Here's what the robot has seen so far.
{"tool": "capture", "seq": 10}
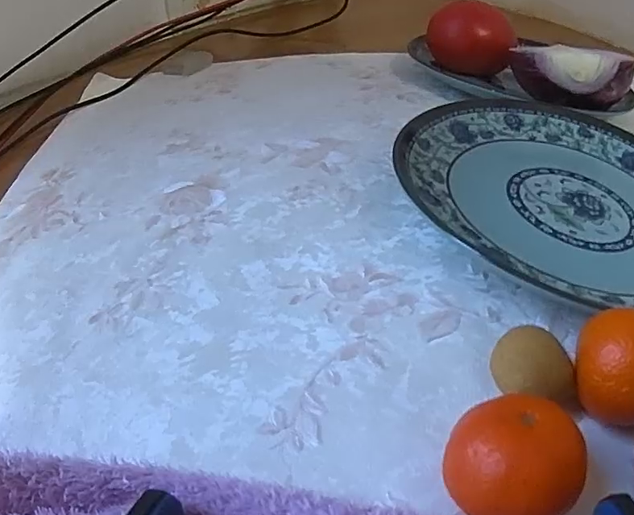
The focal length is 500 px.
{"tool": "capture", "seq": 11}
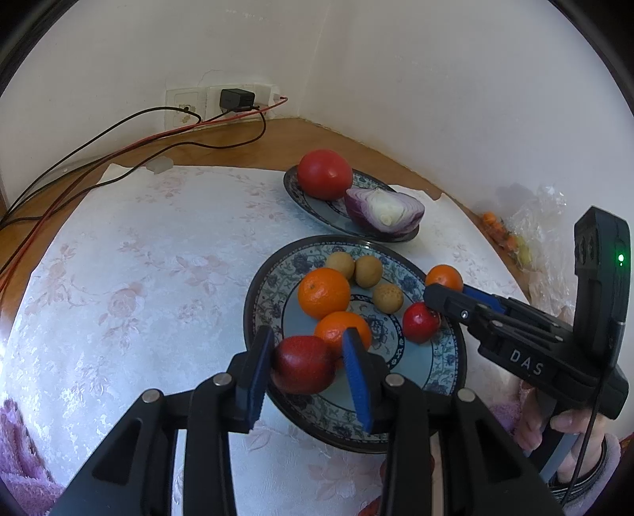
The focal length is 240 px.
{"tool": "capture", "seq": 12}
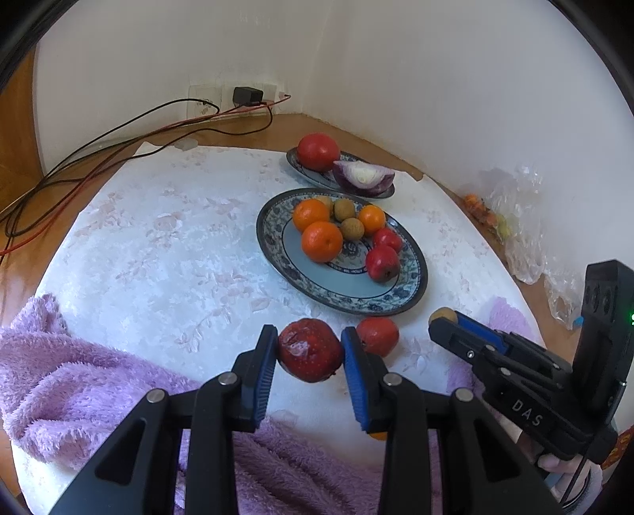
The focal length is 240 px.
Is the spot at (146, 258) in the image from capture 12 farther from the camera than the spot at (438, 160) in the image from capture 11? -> No
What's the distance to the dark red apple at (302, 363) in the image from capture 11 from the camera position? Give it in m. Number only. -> 0.102
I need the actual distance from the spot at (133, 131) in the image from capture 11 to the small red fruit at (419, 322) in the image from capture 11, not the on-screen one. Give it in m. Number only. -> 0.489
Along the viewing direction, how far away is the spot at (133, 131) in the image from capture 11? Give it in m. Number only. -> 0.286
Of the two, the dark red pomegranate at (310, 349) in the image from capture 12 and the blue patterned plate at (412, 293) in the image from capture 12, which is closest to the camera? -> dark red pomegranate
